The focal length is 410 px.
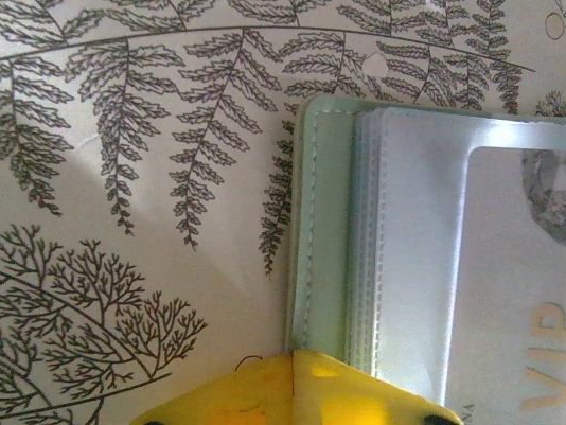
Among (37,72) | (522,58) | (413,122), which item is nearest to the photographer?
(37,72)

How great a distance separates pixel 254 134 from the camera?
8.8cm

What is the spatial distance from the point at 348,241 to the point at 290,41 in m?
0.045

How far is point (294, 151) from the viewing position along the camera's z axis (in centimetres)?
9.1

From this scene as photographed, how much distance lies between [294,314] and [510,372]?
63 mm

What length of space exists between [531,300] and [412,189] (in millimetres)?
50

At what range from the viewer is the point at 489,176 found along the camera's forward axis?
101mm

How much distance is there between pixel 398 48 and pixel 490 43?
0.032m

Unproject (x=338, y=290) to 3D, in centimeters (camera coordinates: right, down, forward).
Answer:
(1.3, 1.8, 9.4)

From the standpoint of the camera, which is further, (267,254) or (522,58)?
(522,58)

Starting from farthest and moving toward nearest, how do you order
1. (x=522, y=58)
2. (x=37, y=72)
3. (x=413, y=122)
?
(x=522, y=58) > (x=413, y=122) > (x=37, y=72)

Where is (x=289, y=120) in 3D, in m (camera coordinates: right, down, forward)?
(0.002, -0.020, 0.091)

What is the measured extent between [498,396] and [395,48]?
0.094 metres

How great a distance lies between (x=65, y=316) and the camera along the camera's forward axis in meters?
0.075

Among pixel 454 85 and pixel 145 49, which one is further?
pixel 454 85

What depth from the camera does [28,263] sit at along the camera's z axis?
0.072 m

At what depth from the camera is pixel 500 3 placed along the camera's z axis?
0.375 feet

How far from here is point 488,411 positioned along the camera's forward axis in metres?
0.106

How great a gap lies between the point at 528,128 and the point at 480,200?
0.026 m

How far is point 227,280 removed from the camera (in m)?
0.087

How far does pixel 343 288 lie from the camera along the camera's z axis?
9.4cm

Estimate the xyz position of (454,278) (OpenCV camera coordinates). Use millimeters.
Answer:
(42, 16, 99)

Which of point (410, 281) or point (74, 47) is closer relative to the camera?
point (74, 47)
